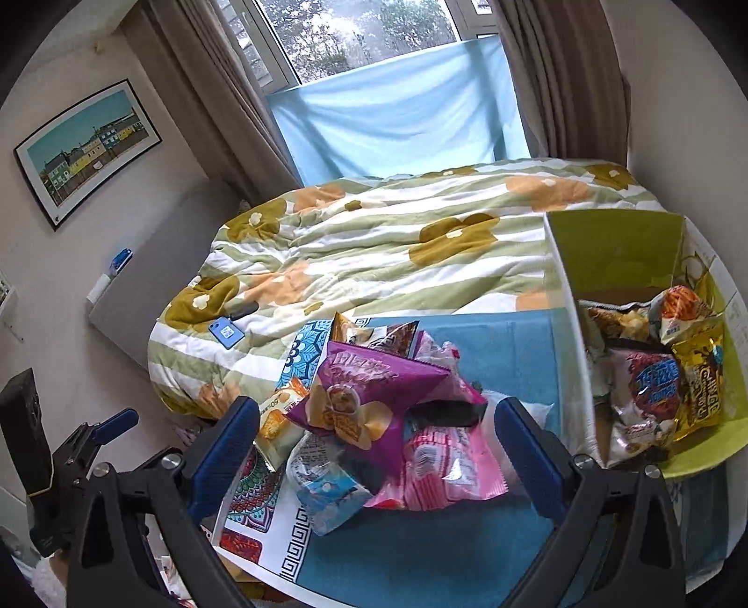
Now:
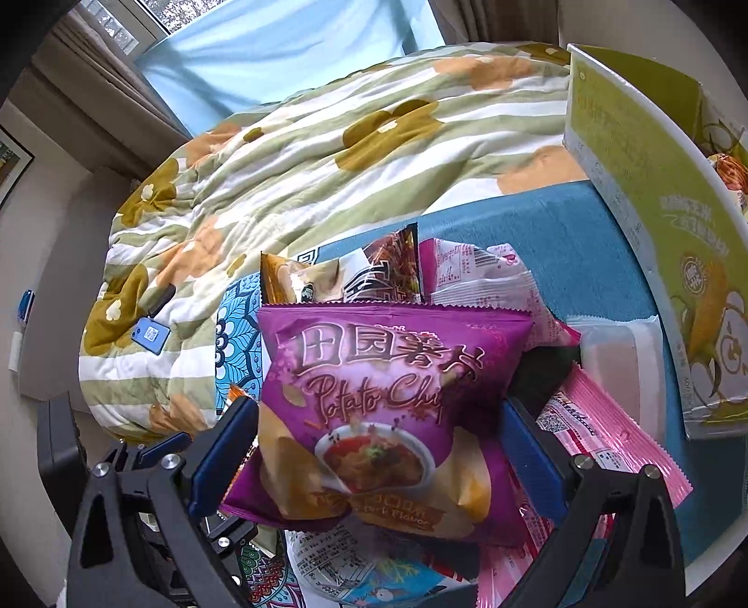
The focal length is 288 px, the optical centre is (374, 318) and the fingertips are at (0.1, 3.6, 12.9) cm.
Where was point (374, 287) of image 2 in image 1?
[383, 346]
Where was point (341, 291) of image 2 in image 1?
[369, 343]
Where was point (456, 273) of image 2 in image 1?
[422, 351]
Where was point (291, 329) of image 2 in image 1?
[335, 351]
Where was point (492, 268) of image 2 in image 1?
[435, 352]
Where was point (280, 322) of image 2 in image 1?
[332, 347]
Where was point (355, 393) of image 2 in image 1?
[345, 375]
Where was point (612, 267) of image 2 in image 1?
[537, 372]
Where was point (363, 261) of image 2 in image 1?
[384, 333]
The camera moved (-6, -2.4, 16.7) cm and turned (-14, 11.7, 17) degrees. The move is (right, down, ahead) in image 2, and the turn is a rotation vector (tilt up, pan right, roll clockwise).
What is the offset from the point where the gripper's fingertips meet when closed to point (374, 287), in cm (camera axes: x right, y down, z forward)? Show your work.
Same point in image 1: (383, 346)
Lens distortion: small
Without the rotation = (383, 346) rotated by (14, -11.7, -17) degrees = (322, 281)
Parallax in x = 322 − 374 = -52 px
Pixels from centre = 322 − 374 = -52 px
Depth = (focal length × move right − pixels from centre × move ahead) ÷ parallax = (288 × (-6) − (-52) × 16.7) ÷ (-52) = (-1728 − (-868.4)) ÷ (-52) = -859.6 ÷ (-52) = 16.5 cm
Right of the camera = (x − centre x) × depth ÷ focal length = (374 − 374) × 16.5 ÷ 288 = 0.0 cm
Down from the camera = (y − centre y) × depth ÷ focal length = (287 − 318) × 16.5 ÷ 288 = -1.8 cm
From the fingertips = (right, down, depth) − fingertips = (0.0, -1.8, 16.5) − (0.1, 3.6, 12.9) = (-0.1, -5.4, 3.6) cm
Between the fingers? no
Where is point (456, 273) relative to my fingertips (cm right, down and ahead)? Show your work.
Same point in image 1: (422, 351)
Lens distortion: small
Without the rotation = (422, 351) rotated by (14, -11.7, -17) degrees = (360, 274)
Parallax in x = 360 − 456 = -96 px
Pixels from centre = 360 − 374 = -14 px
Depth = (focal length × move right − pixels from centre × move ahead) ÷ parallax = (288 × (-6) − (-14) × 16.7) ÷ (-96) = (-1728 − (-233.8)) ÷ (-96) = -1494.2 ÷ (-96) = 15.6 cm
Right of the camera ≈ 4.6 cm
Down from the camera ≈ -2.5 cm
From the fingertips = (right, down, depth) − fingertips = (4.6, -2.5, 15.6) − (0.1, 3.6, 12.9) = (4.5, -6.1, 2.7) cm
Between the fingers? no
